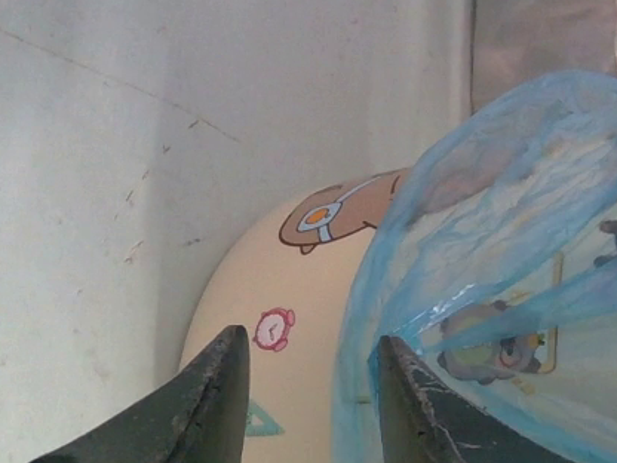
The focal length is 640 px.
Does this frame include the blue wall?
no
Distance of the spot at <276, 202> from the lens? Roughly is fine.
305 mm
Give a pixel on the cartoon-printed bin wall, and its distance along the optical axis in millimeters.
<297, 402>, 190 mm
